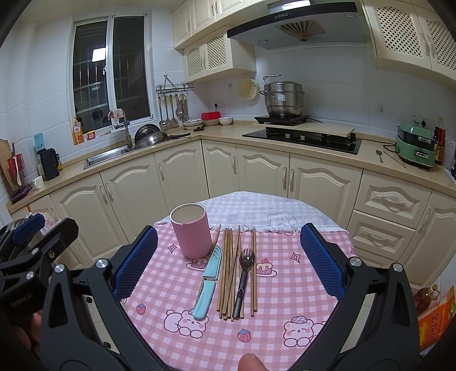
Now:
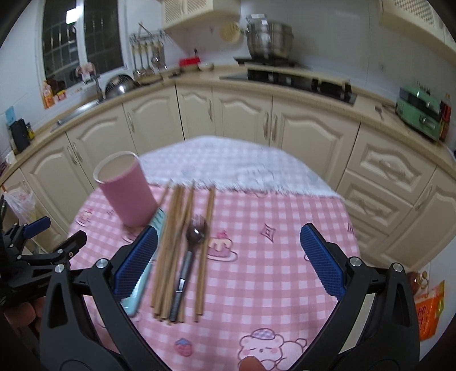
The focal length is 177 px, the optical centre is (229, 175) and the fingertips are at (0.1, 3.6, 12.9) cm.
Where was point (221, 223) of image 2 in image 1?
[263, 253]
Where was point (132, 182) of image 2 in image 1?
[200, 226]
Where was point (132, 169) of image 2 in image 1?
[203, 216]
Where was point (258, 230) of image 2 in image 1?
[289, 256]
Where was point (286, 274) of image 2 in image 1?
[310, 281]
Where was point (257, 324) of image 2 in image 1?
[294, 313]
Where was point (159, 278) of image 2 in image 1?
[222, 291]
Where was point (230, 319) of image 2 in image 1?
[276, 312]
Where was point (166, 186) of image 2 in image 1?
[217, 230]
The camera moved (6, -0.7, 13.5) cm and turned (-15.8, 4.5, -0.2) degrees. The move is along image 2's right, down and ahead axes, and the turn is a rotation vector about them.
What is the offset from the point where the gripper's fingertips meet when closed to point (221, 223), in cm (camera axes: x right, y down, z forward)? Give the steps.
Same point in image 1: (263, 253)
Lens distortion: too large to triangulate
Estimated depth ≈ 28.2 cm
Right of the camera ≈ -1.3 cm
Down from the camera ≈ 7.8 cm
Offset = (right, down, depth) − fingertips = (-1.3, 7.8, 28.2) − (0.1, 3.6, 12.9) = (-1.4, 4.2, 15.3) cm
Between the fingers? no
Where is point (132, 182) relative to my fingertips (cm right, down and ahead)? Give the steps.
Same point in image 1: (200, 226)
Lens distortion: too large to triangulate
Estimated depth ≈ 23.9 cm
Right of the camera ≈ -14.8 cm
Down from the camera ≈ 1.1 cm
Offset = (right, down, depth) − fingertips = (-14.8, 1.1, 23.9) − (0.1, 3.6, 12.9) = (-14.9, -2.5, 11.0) cm
Between the fingers? no
